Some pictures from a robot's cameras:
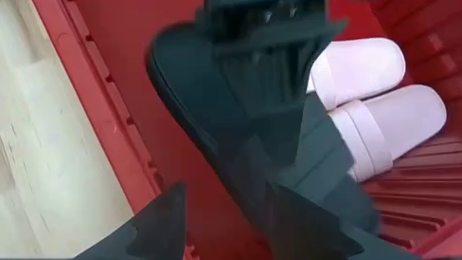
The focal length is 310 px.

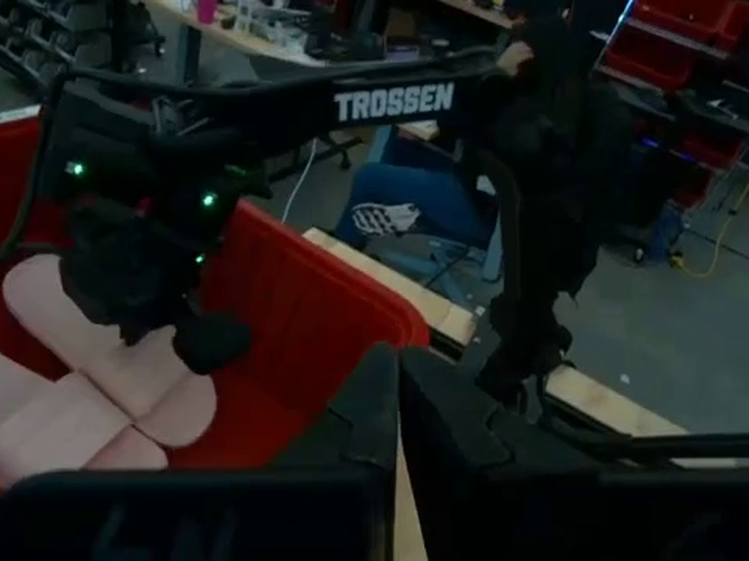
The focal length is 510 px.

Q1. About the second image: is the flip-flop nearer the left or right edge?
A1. left

